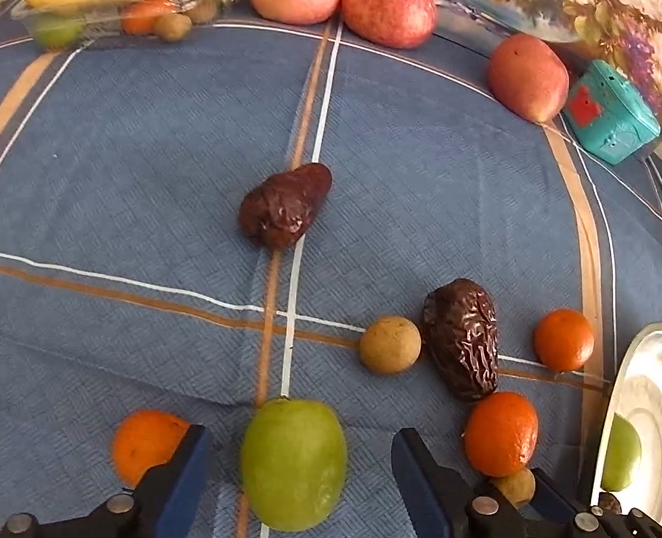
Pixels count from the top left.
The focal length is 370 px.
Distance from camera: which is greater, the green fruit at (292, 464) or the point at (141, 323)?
The farther one is the point at (141, 323).
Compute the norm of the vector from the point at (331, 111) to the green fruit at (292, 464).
Around 19.2 cm, point to point.
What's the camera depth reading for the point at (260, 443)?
I'd say 10.8 cm.
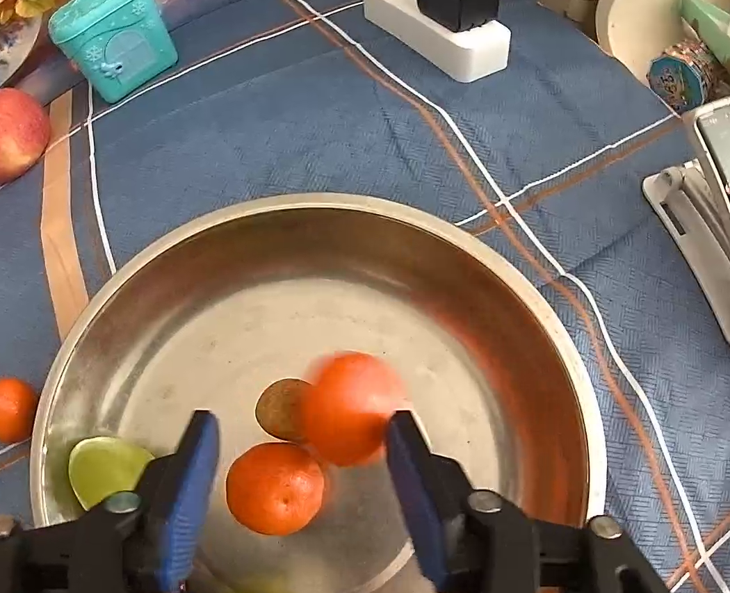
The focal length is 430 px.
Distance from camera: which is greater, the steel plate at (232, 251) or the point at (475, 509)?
The farther one is the steel plate at (232, 251).
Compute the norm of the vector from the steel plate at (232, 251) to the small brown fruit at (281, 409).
Around 7.5 cm, point to point.
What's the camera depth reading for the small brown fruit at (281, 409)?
I'd say 15.1 cm.
